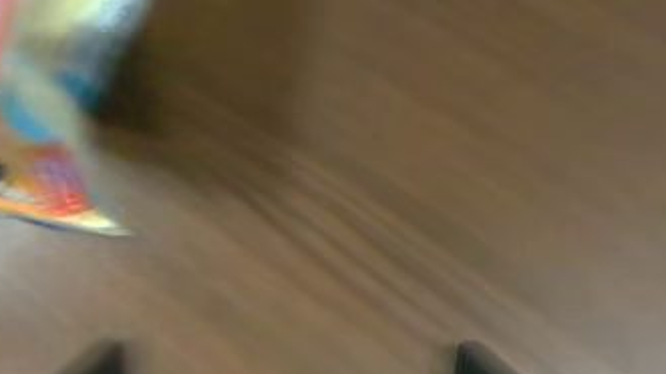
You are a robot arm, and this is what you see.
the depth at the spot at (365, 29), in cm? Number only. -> 26.5
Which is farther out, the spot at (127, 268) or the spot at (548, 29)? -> spot at (127, 268)
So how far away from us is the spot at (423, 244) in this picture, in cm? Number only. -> 27.6
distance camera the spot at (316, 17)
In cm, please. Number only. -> 26.8
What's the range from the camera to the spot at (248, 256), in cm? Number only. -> 29.8
